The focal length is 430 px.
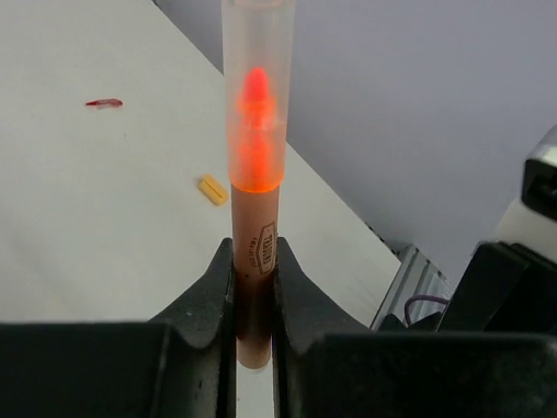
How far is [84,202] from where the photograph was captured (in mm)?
467

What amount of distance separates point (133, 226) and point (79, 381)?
478mm

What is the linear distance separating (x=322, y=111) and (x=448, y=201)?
0.276 metres

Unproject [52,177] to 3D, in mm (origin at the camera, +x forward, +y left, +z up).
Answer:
(459, 249, 35)

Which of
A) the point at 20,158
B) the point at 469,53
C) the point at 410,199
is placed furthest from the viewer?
the point at 410,199

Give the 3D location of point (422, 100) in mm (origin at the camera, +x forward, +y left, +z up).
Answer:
(711, -237, 179)

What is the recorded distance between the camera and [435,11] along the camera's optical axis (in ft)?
2.125

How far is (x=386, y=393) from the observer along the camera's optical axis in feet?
0.108

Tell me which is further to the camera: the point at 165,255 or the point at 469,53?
the point at 469,53

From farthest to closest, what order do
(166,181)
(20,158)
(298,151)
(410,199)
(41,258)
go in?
(298,151)
(410,199)
(166,181)
(20,158)
(41,258)

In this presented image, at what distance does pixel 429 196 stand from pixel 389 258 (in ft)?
0.431

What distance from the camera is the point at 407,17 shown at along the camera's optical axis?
66.8 cm

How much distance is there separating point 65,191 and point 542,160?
0.443 meters

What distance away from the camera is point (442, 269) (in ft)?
2.703

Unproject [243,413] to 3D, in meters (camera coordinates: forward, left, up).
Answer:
(0.439, 0.035, -0.206)

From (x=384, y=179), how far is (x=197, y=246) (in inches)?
16.29

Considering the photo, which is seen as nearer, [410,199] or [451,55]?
[451,55]

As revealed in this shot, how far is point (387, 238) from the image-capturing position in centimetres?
84.7

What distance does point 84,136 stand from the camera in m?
0.517

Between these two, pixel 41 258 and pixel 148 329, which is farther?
pixel 41 258

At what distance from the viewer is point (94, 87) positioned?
1.887ft

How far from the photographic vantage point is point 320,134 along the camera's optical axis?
0.819 m

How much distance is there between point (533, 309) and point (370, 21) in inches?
24.28
